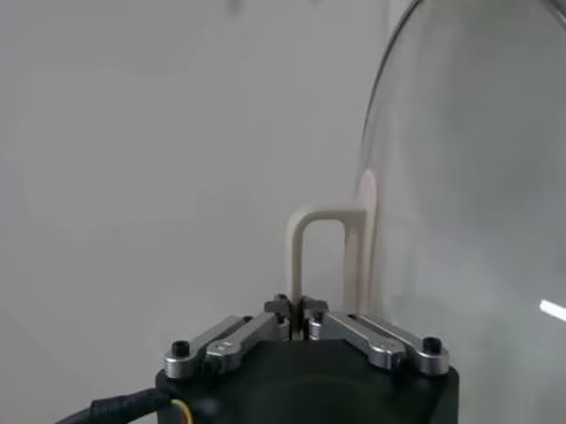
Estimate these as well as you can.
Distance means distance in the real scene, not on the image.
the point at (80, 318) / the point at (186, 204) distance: 25.7 cm.
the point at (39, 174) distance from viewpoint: 55.1 cm.
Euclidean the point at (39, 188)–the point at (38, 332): 23.4 cm.
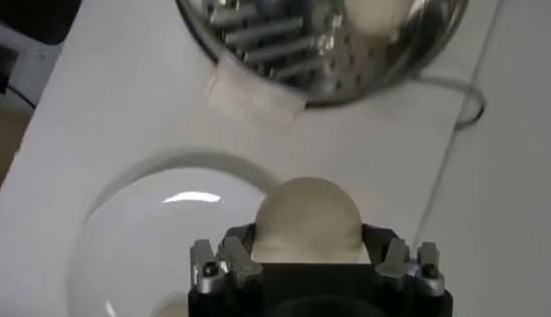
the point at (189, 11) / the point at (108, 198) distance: 28.5 cm.
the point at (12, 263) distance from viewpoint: 44.8 cm.
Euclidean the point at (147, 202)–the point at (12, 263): 18.5 cm.
